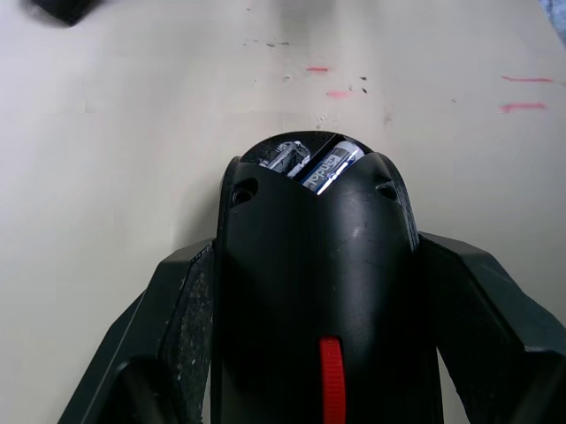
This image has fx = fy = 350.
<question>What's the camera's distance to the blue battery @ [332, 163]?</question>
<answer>103 millimeters</answer>
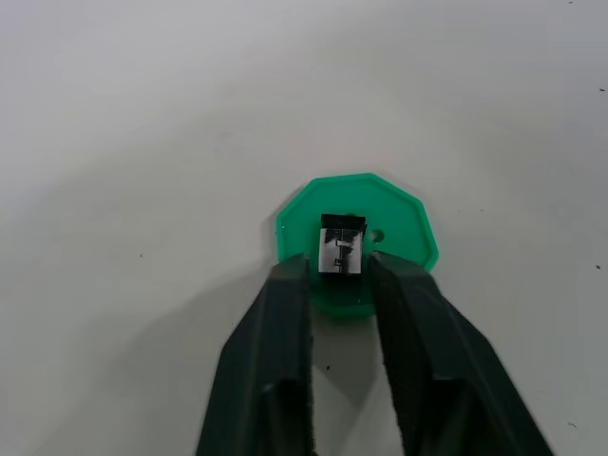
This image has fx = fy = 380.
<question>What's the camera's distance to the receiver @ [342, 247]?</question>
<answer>104 millimeters</answer>
